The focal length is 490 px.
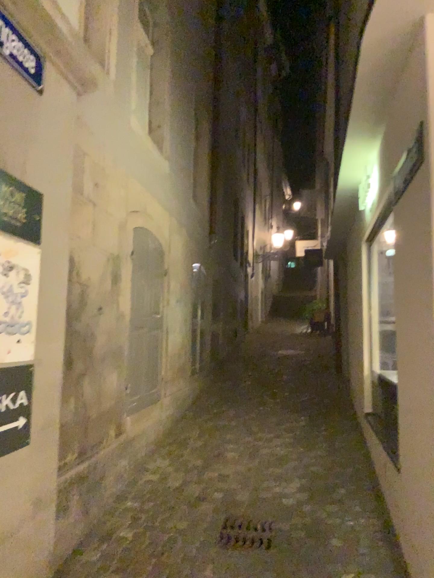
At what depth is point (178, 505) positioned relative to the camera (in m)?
3.72

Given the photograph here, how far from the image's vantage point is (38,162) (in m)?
2.54

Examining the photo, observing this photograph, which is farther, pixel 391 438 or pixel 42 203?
pixel 391 438

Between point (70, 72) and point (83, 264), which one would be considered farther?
point (83, 264)

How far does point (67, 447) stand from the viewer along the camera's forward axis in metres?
3.11

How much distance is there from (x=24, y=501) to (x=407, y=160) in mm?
2657

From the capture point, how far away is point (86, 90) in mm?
3082

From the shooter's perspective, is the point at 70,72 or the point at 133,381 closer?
the point at 70,72

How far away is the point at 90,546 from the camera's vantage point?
3.12 m

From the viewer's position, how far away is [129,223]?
4.36 m

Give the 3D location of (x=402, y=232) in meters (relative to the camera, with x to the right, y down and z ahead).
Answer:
(1.06, -0.28, 2.75)

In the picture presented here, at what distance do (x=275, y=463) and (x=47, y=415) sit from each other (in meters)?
2.65

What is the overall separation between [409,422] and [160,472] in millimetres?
2464

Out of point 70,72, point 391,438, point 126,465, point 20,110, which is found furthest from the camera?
point 126,465

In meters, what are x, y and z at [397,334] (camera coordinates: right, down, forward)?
(1.06, 0.30, 2.82)

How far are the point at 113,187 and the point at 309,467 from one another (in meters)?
3.05

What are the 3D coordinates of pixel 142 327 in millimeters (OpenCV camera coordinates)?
(-736, 447, 4848)

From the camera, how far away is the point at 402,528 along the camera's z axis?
2732 mm

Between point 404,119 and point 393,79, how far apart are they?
343 mm

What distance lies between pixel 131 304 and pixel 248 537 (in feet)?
7.06

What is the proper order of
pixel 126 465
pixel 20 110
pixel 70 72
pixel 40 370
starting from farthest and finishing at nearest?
pixel 126 465
pixel 70 72
pixel 40 370
pixel 20 110

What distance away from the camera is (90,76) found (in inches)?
121

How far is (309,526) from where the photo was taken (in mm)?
3420
